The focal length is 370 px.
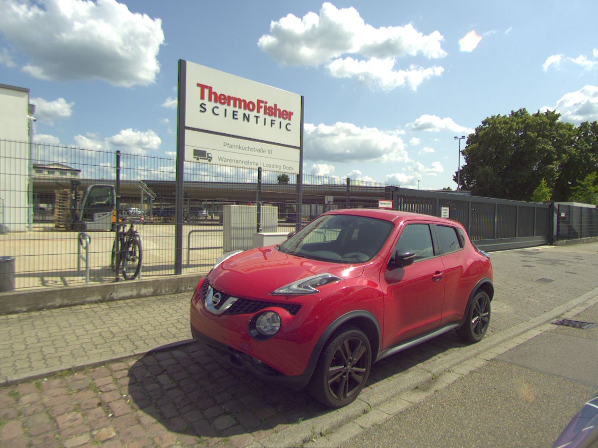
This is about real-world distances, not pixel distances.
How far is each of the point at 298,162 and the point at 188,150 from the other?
288 cm

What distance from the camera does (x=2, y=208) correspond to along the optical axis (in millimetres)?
14298

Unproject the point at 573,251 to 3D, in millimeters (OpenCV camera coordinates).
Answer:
(11612, 1126, 15725)

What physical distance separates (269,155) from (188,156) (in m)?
2.00

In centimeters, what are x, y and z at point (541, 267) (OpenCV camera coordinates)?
(695, 119, 1066)

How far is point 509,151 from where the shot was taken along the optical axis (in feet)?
126

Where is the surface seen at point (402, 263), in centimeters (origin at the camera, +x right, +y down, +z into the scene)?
(126, 46, 453)

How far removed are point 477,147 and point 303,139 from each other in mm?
37761

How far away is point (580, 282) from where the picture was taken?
8.78 meters

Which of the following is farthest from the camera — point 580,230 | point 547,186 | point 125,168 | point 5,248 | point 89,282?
point 547,186

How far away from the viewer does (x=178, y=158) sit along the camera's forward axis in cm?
597

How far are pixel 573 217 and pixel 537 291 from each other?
55.4 ft

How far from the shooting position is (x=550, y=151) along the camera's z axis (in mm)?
41802

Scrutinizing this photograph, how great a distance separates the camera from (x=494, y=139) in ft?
128

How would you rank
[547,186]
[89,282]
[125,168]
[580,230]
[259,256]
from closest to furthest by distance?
[259,256]
[125,168]
[89,282]
[580,230]
[547,186]

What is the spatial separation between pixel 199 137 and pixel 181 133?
0.39 meters

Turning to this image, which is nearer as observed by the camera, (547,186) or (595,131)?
(547,186)

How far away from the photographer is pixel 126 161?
211 inches

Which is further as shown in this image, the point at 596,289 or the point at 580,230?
the point at 580,230

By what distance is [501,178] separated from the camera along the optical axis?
125 ft

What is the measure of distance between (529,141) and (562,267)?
32.1 metres

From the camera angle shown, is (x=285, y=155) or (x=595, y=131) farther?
(x=595, y=131)

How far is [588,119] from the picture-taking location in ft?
132
